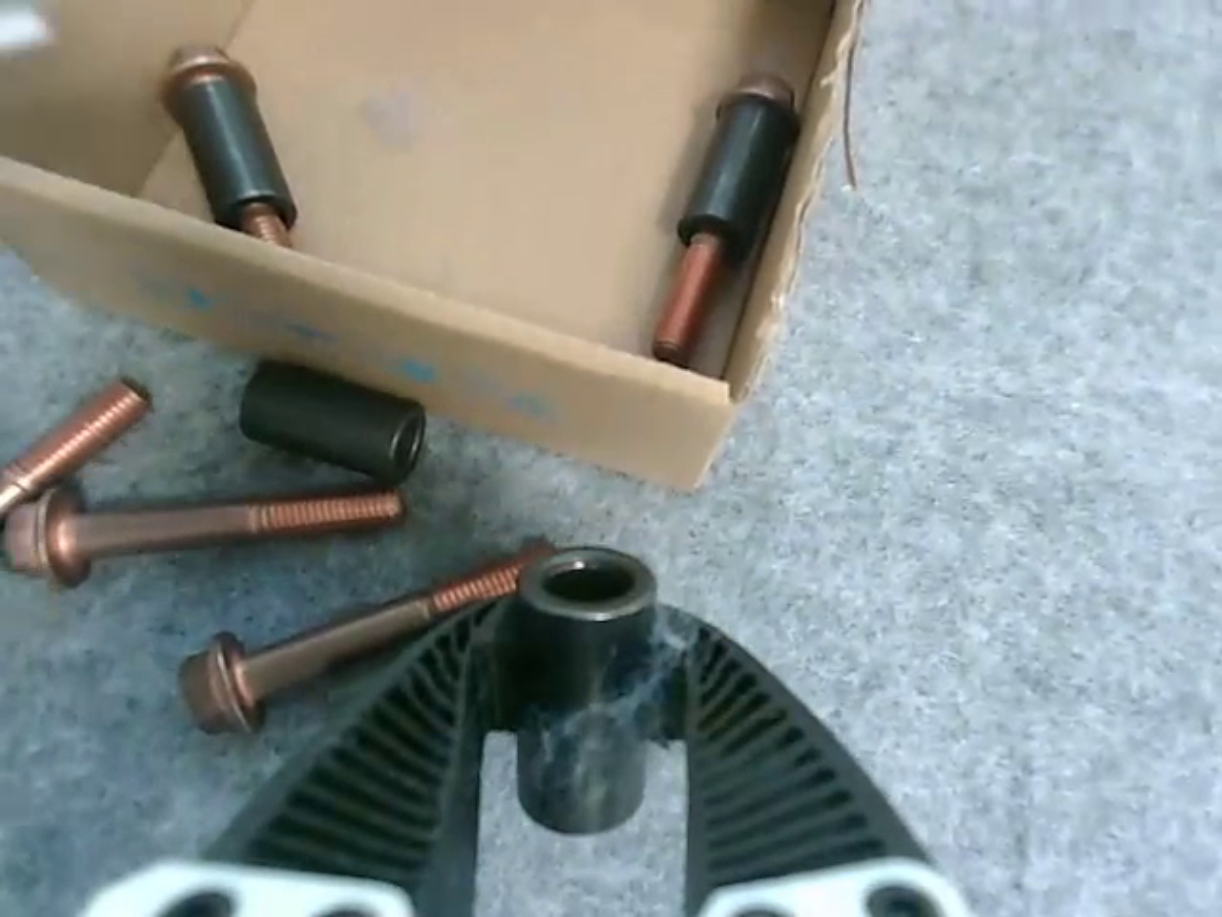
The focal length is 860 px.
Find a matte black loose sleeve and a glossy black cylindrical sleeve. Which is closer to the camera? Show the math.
Matte black loose sleeve: at (335, 423), depth ≈ 17.9 cm
Glossy black cylindrical sleeve: at (577, 709), depth ≈ 10.9 cm
Compare the depths: 10.9 < 17.9
Closer: glossy black cylindrical sleeve
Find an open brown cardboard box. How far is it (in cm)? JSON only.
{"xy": [422, 352], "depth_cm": 16.3}
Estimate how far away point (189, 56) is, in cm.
20.3
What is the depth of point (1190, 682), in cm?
18.4
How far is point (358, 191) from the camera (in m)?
0.213
